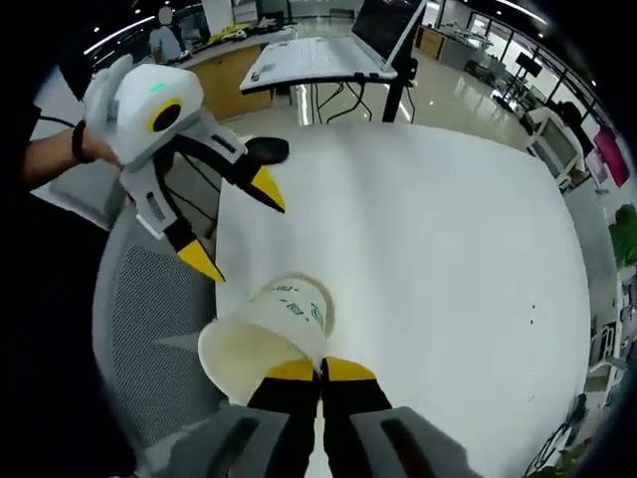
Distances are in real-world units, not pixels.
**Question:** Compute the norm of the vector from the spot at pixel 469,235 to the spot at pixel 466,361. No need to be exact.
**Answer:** 9 inches

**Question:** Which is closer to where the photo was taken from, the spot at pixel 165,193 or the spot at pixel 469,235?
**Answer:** The spot at pixel 165,193

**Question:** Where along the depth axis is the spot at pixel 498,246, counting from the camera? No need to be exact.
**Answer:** 12 inches

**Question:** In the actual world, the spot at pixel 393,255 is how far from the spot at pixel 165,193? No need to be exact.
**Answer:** 12 inches

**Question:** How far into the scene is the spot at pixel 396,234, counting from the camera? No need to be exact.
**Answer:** 12 inches

